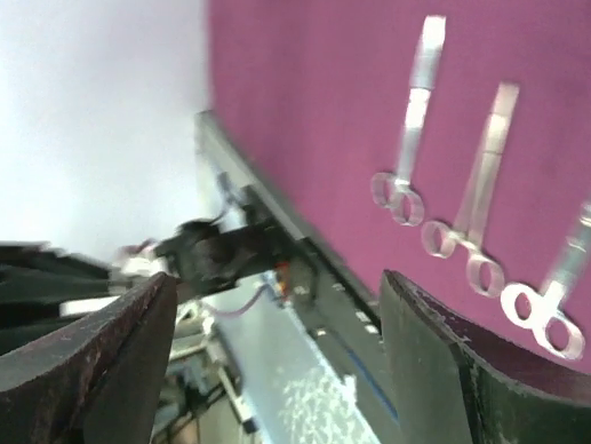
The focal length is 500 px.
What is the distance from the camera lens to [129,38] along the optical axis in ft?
2.344

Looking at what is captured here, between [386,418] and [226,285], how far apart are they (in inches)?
8.93

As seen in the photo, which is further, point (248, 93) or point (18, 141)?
point (18, 141)

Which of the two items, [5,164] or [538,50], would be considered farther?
[5,164]

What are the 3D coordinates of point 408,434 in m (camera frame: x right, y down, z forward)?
(0.027, 0.050, 0.118)

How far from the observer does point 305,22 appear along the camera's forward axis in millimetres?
460

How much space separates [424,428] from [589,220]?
0.203m

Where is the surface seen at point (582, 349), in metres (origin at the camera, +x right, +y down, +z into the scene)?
(0.162, 0.072, 0.280)

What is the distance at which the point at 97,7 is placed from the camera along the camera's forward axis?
67.1 centimetres

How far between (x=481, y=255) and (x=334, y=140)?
7.45 inches

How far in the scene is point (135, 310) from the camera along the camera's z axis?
10.9cm

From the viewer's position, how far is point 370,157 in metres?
0.419

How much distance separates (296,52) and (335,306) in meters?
0.269

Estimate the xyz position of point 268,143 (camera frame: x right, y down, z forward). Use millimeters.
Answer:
(-34, -96, 601)

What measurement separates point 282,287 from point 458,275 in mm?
323

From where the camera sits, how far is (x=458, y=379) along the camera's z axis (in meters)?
0.084

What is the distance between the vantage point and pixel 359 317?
1.648 ft

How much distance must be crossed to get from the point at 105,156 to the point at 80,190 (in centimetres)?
7.3

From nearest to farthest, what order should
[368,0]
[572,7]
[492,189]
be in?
1. [572,7]
2. [492,189]
3. [368,0]

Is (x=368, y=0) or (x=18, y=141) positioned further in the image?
(x=18, y=141)

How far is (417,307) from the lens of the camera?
112mm

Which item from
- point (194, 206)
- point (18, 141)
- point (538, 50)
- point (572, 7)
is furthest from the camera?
point (194, 206)

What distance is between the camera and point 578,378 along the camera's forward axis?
0.076 metres
